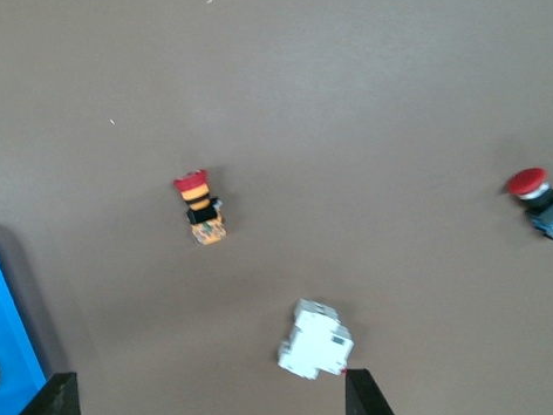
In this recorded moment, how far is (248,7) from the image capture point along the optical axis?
474 millimetres

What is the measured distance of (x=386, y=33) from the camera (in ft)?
1.581

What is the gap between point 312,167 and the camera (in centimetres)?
50.6

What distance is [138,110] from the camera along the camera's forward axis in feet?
1.613

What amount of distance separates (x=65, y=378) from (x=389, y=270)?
1.441ft

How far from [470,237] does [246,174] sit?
260 mm

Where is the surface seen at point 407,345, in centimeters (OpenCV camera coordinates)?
(15.4, 16.3, 54.6)

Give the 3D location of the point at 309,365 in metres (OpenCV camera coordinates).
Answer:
(0.037, 0.177, 0.511)

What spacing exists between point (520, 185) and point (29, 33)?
54.9cm

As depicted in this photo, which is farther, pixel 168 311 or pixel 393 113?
pixel 168 311

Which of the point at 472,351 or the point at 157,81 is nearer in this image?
the point at 157,81

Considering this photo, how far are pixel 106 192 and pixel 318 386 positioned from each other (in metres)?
0.344

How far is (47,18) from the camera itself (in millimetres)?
471

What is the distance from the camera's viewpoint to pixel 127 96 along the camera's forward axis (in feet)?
1.602

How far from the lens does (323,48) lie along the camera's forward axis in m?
0.484

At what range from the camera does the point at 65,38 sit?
18.72 inches

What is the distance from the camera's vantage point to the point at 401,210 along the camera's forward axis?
51.7 cm

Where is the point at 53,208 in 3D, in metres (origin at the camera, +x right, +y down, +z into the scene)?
(-0.260, 0.001, 0.509)

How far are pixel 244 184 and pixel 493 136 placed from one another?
27.3 centimetres

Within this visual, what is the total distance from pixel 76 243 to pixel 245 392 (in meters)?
0.274

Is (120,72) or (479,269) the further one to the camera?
(479,269)
